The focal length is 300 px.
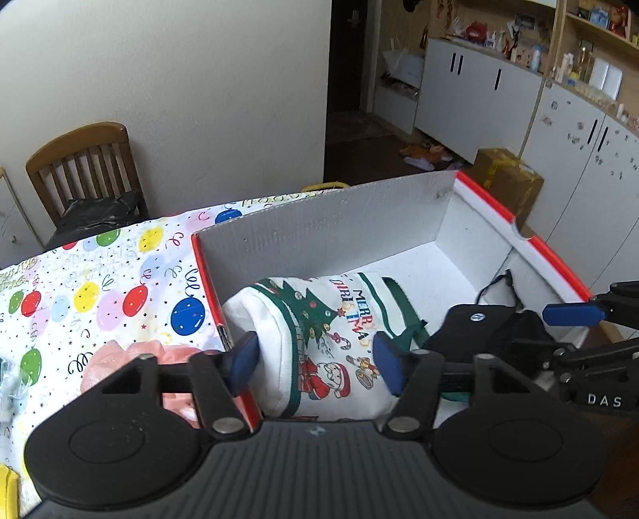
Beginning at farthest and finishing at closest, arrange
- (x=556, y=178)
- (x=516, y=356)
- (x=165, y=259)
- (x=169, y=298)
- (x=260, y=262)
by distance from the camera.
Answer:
(x=556, y=178) > (x=165, y=259) > (x=169, y=298) > (x=260, y=262) > (x=516, y=356)

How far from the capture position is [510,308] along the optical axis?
255mm

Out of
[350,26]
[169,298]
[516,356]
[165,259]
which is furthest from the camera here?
[350,26]

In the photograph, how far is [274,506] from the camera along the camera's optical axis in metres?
0.037

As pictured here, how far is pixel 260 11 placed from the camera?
0.693 meters

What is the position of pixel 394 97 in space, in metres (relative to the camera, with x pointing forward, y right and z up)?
(2.313, 0.706, 1.513)

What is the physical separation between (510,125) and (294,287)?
1.884m

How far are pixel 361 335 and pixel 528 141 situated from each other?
1.798 metres

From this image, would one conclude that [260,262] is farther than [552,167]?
No

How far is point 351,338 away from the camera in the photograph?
22.4cm

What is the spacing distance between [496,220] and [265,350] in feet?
0.833

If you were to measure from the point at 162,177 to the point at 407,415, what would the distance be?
1.151m

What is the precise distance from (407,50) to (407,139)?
88.3cm

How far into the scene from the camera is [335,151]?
2165 millimetres

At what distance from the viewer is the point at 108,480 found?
1.33 inches

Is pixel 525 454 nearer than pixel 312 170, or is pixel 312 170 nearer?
pixel 525 454

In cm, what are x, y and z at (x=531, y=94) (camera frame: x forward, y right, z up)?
(115.4, 122.8, 97.9)

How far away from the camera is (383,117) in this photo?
2.562 metres

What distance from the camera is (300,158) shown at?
1183 millimetres

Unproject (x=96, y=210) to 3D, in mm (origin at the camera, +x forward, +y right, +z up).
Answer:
(783, -728, 184)

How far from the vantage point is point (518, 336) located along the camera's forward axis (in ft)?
0.669

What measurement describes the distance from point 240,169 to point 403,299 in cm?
98.9

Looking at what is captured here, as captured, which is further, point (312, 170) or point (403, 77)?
point (403, 77)
